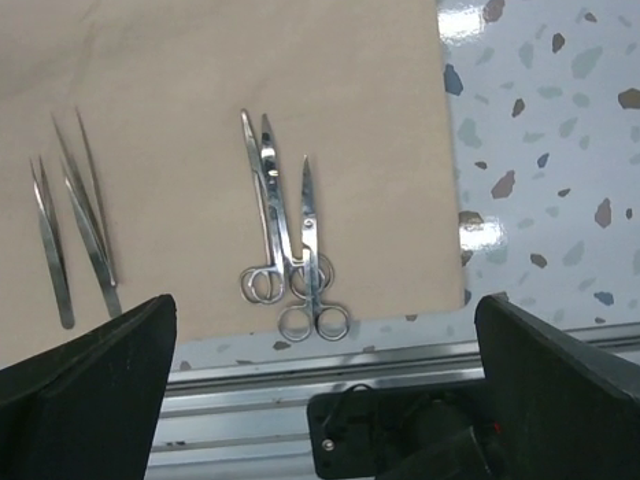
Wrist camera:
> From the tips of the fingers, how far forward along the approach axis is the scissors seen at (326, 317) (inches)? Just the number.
5.3
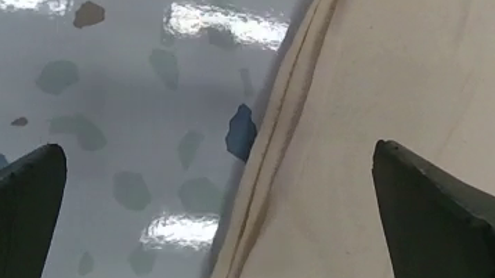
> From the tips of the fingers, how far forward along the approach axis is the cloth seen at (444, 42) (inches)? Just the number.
2.5
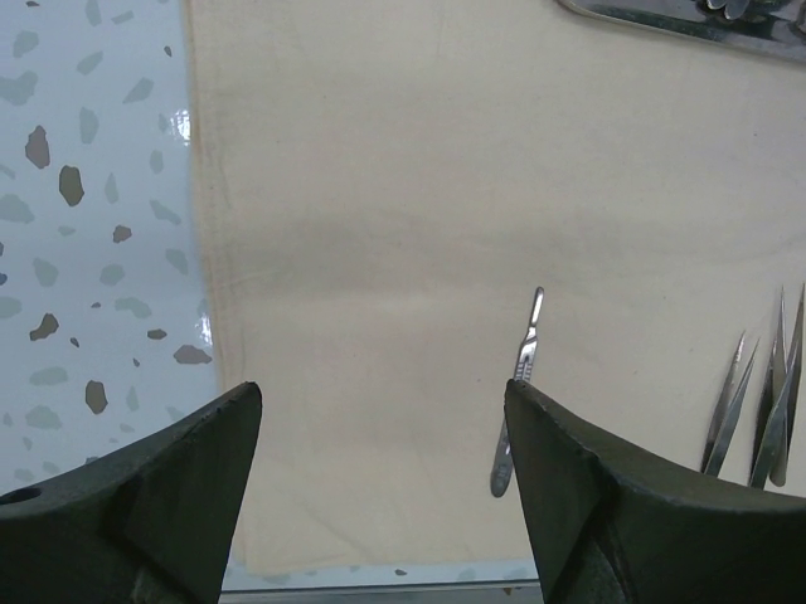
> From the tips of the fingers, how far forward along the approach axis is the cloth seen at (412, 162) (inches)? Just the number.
5.9
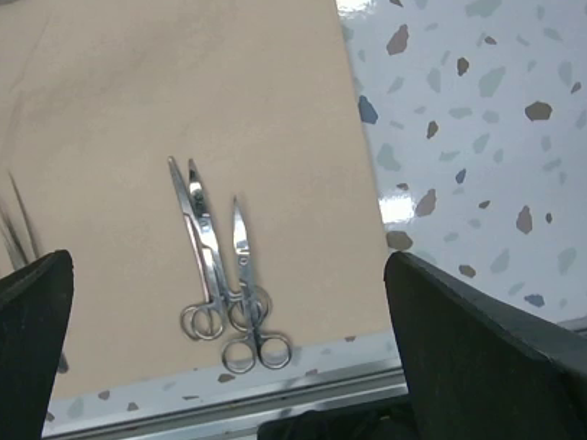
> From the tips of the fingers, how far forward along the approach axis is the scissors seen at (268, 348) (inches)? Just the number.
4.2
